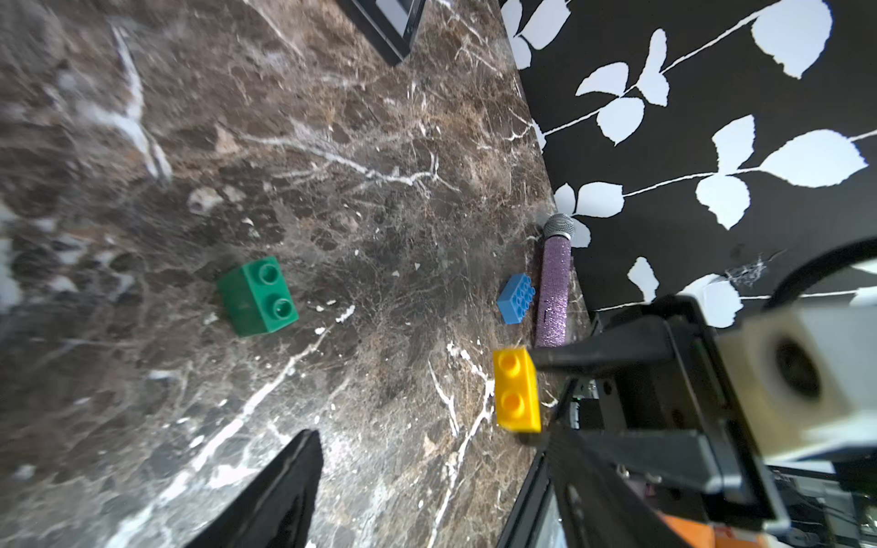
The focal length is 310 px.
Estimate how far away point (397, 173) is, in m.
0.28
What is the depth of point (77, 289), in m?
0.12
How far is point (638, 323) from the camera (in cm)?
16.6
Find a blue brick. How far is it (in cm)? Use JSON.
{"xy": [516, 299], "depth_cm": 36.8}
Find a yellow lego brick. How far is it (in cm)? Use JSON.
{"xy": [519, 417], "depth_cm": 13.8}
